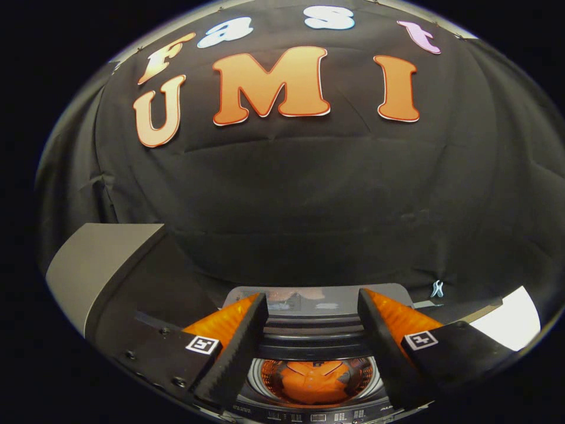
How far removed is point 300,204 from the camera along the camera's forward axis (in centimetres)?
70.1

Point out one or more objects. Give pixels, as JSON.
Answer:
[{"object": "washing machine", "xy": [315, 359]}]

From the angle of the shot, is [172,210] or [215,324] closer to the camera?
[215,324]

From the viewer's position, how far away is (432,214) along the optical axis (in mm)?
665

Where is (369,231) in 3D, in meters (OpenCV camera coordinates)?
(0.363, 0.092, 0.730)

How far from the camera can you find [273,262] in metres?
0.847

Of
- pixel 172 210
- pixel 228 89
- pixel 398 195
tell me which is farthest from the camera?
pixel 172 210

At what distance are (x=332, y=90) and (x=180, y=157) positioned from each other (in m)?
0.625

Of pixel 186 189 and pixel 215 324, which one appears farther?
pixel 186 189

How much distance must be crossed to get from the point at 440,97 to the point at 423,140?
0.270 metres

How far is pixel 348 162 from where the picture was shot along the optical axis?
24.06 inches

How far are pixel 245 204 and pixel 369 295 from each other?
64.5cm

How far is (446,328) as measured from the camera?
0.158ft

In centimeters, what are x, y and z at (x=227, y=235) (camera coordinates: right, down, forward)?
(-24.3, 11.4, 79.9)

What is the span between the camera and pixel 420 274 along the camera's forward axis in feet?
2.786

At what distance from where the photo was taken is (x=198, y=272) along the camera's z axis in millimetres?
954

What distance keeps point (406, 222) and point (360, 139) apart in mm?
464

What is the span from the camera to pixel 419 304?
0.966m
